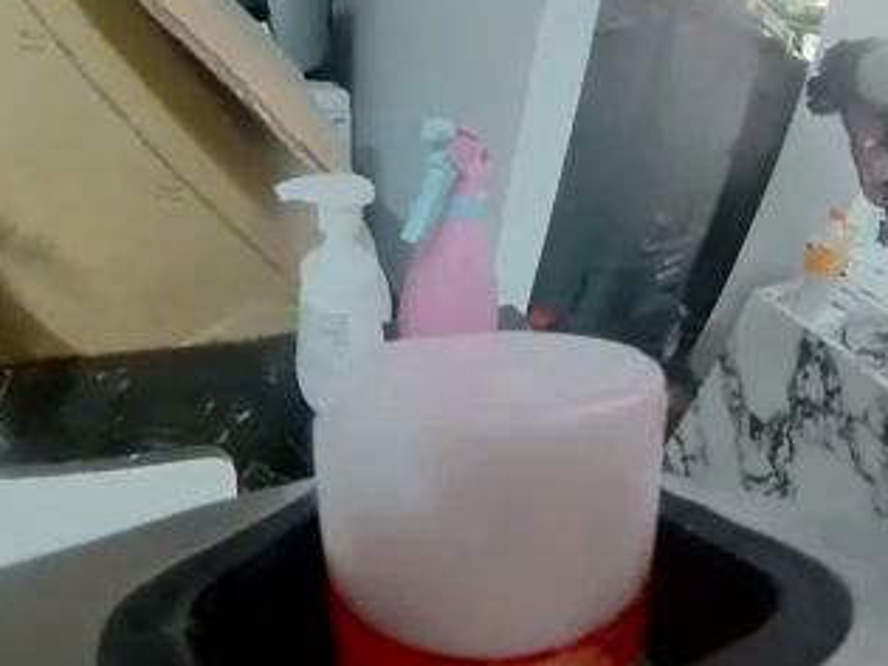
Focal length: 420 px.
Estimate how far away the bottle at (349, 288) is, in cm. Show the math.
Real span ≈ 5.1 cm
Endpoints: (299, 294), (383, 285)
Apparent span = √((383 - 299)² + (294 - 285)²) = 84 px
Depth = focal length × real span / apparent span = 420 × 5.1 / 84 = 25.5 cm
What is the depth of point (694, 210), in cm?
98.1
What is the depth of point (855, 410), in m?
0.581
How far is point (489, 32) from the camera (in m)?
0.654
